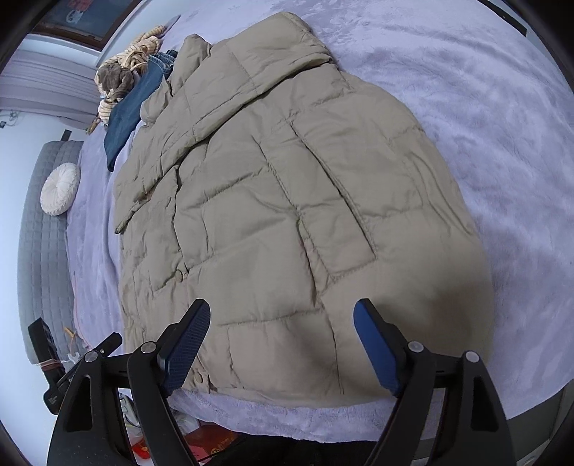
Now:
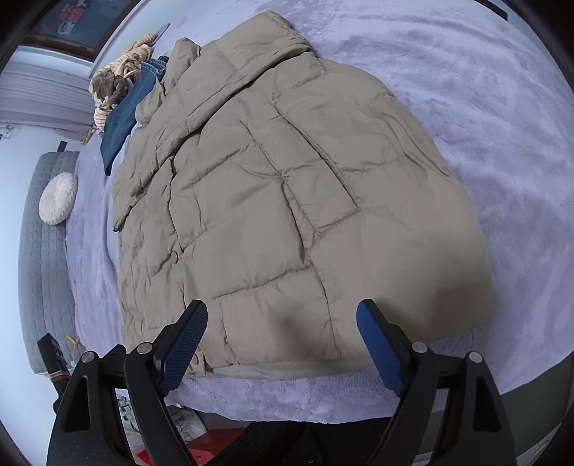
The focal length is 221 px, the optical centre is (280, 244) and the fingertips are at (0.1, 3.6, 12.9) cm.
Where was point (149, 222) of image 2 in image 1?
[153, 234]
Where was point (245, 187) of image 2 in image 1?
[256, 218]
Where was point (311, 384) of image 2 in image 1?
[312, 411]
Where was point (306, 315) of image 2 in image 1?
[313, 354]
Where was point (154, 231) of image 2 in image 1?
[158, 246]
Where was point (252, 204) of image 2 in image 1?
[264, 238]
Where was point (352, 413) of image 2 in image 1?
[348, 437]
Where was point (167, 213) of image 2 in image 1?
[172, 229]
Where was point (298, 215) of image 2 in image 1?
[312, 256]
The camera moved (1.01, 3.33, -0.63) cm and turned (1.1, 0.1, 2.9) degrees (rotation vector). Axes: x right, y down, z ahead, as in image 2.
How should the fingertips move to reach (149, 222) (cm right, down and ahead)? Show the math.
In image 1: (153, 234)
Lens distortion: too large to triangulate
Estimated depth ≈ 27.7 cm
Right of the camera ≈ -18.8 cm
Down from the camera ≈ -3.2 cm
From the fingertips = (right, down, depth) − fingertips = (-18.8, -3.2, 27.7) − (0.1, 3.6, 12.9) = (-18.9, -6.8, 14.8) cm
Between the fingers? no
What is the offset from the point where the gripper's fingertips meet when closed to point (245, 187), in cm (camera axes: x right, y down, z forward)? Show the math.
In image 1: (256, 218)
Lens distortion: small
With the camera's turn undone = (256, 218) rotated by (-1.1, -0.1, -2.9) degrees = (254, 224)
Parallax in y = 224 − 187 = 37 px
Pixels from centre = 224 − 244 = -20 px
Depth = (focal length × move down − pixels from centre × move ahead) / parallax = (221 × 3.33 − (-20) × (-0.63)) / 37 = (735.93 − 12.6) / 37 = 723.33 / 37 = 19.5 cm
Right of the camera ≈ -3.2 cm
Down from the camera ≈ -5.2 cm
From the fingertips = (right, down, depth) − fingertips = (-3.2, -5.2, 19.5) − (0.1, 3.6, 12.9) = (-3.3, -8.8, 6.6) cm
Between the fingers? no
